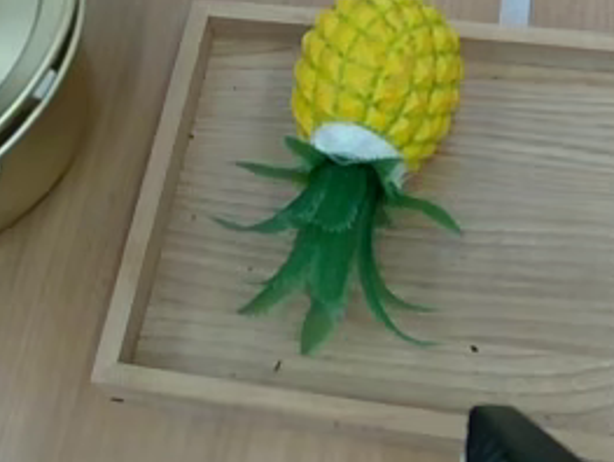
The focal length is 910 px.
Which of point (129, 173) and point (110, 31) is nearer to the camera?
point (129, 173)

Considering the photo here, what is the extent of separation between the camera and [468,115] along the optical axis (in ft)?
1.15

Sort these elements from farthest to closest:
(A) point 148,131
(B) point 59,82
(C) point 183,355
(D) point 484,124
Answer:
(A) point 148,131
(D) point 484,124
(C) point 183,355
(B) point 59,82

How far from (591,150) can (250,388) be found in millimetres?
155

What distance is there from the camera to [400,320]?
0.32m

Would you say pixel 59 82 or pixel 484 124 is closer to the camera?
pixel 59 82

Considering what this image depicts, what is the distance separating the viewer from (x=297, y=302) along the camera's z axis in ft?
1.08

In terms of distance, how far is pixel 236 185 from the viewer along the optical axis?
351mm

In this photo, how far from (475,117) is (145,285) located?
0.14 metres

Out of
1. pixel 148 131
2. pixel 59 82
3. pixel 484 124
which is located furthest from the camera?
pixel 148 131

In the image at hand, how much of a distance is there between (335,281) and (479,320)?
6.2 cm

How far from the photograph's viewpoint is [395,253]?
0.33 metres

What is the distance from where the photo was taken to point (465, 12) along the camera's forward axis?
1.245 ft

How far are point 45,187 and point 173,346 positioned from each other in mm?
86

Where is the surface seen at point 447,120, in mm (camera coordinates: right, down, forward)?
(48, -38, 310)

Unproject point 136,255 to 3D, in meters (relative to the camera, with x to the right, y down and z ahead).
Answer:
(-0.061, 0.009, 0.327)

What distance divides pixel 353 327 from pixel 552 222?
82mm

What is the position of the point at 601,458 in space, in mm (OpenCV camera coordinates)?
(92, 71, 285)

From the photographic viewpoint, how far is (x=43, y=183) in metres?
0.35

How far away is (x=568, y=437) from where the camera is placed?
292 millimetres

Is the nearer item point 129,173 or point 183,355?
point 183,355

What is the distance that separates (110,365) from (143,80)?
13.2 cm

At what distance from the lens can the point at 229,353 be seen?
32.5 cm
